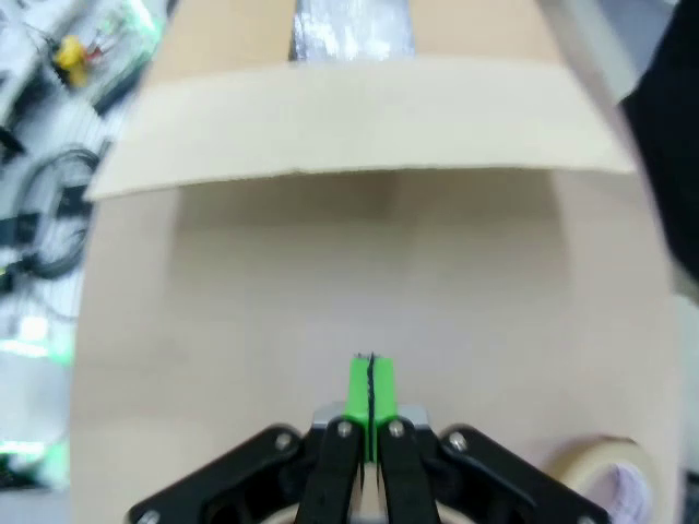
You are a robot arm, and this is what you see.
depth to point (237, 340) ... 0.32 m
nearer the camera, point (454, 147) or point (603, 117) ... point (454, 147)
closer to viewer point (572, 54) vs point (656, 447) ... point (656, 447)
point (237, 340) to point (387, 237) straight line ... 0.15 m
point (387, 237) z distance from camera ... 0.34 m
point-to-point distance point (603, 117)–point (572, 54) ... 0.11 m
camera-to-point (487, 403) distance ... 0.29 m
